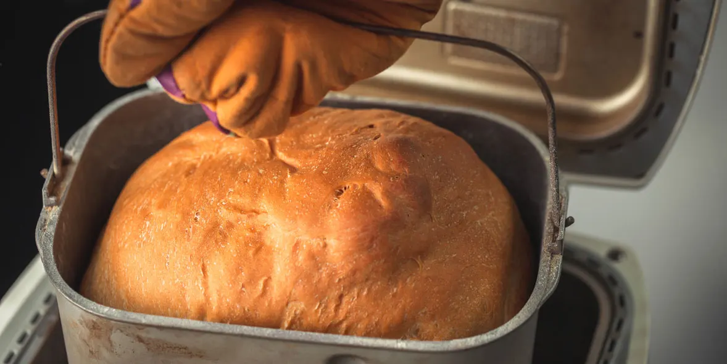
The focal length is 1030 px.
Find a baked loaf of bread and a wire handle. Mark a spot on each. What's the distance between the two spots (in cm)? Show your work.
Baked loaf of bread: at (317, 232), depth ≈ 38.6 cm
Wire handle: at (387, 31), depth ≈ 35.8 cm
Gap in the image plane ≈ 7.5 cm
Depth gap = 38.6 - 35.8 = 2.8 cm
Straight-line distance = sqrt(gap in the image plane^2 + depth gap^2) = sqrt(7.5^2 + 2.8^2) = 8.0 cm
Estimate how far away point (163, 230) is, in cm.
40.2
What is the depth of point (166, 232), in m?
0.401
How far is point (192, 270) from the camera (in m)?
0.391
